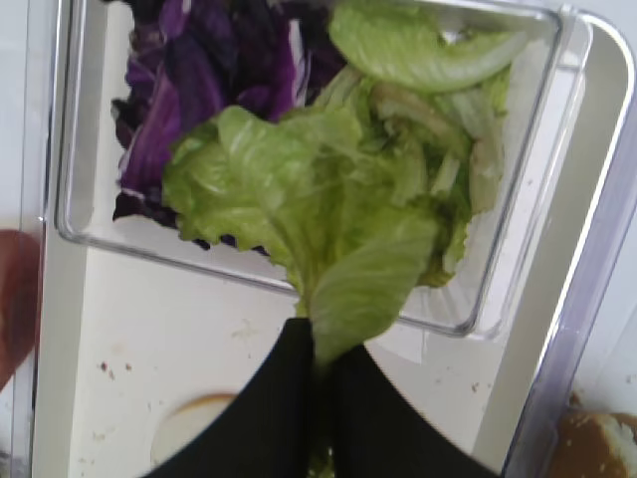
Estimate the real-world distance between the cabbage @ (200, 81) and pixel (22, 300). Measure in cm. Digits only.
15.5
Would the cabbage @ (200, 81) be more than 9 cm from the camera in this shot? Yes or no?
yes
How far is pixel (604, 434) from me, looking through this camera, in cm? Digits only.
21.0
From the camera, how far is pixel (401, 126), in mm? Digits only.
211
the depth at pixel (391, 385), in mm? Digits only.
87
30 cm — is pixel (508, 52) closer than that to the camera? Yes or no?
yes
